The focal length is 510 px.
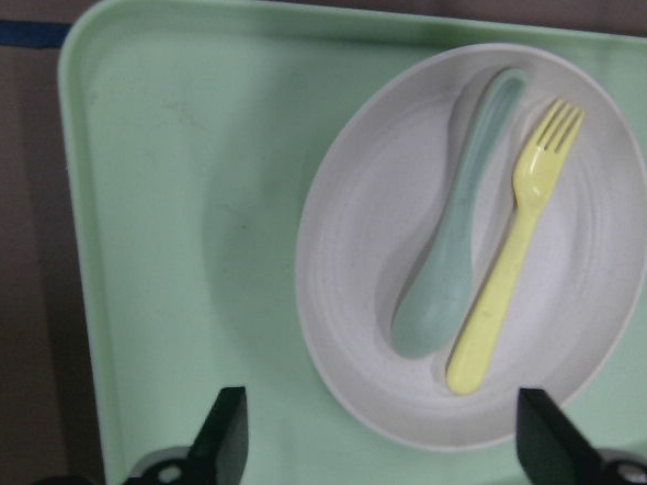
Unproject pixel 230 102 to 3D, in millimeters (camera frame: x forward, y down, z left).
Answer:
(204, -55, 37)

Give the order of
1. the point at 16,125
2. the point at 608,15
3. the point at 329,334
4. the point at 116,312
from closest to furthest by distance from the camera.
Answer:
the point at 16,125, the point at 116,312, the point at 329,334, the point at 608,15

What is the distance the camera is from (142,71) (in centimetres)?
19.3

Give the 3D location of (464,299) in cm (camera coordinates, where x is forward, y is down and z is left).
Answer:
(25.0, 2.8, -6.9)

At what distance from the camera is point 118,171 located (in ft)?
0.644

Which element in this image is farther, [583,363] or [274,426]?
[583,363]

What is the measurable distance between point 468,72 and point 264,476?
206 millimetres

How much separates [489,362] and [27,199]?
223 mm

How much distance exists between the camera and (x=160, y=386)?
0.216m

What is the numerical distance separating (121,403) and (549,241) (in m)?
0.218

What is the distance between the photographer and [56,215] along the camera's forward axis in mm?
192

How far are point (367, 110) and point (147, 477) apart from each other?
16.0 centimetres

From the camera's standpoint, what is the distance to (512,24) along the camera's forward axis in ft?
0.750

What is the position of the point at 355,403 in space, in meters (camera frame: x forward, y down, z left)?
(0.234, 0.073, -0.015)

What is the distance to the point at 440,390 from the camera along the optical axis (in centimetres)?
25.6

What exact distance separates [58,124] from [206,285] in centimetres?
8.1

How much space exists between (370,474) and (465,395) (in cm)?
6.2

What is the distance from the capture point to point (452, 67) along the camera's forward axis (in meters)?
0.225

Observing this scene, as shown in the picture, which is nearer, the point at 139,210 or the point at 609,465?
the point at 609,465

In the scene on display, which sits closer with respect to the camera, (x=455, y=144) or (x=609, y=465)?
(x=609, y=465)

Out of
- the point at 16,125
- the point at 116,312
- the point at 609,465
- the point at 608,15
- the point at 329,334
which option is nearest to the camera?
the point at 609,465

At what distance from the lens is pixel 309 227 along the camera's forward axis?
0.214 m

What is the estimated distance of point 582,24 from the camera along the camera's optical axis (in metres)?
0.253
